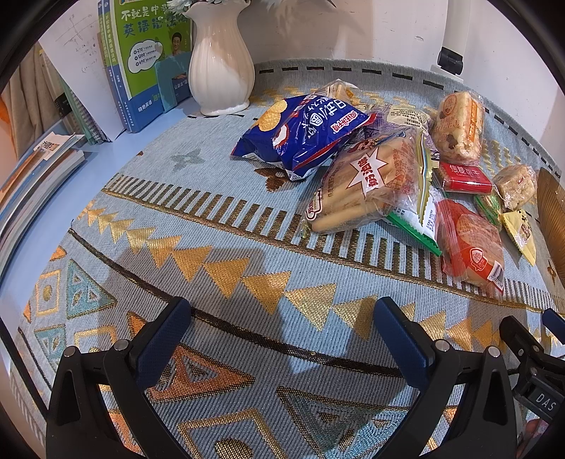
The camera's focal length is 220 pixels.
Prompt: Camera-to-white vase near (221,60) range (centimetres)?
Response: 19.8

Prompt: Any idea how far the white vase near (221,60) is from pixel (335,302) (centimetres)?
Response: 29.1

Prompt: please estimate depth for pixel (188,189)
Give it in centimetres.
Response: 16.8

Prompt: Estimate the distance from the camera to pixel (305,66). Give it in centimetres.
Response: 27.9

Prompt: What distance is pixel (155,280) from the camera at (centimetres)?
Response: 11.8

Prompt: Which one is more distant from the lens: pixel (143,181) or pixel (162,210)?
Response: pixel (143,181)

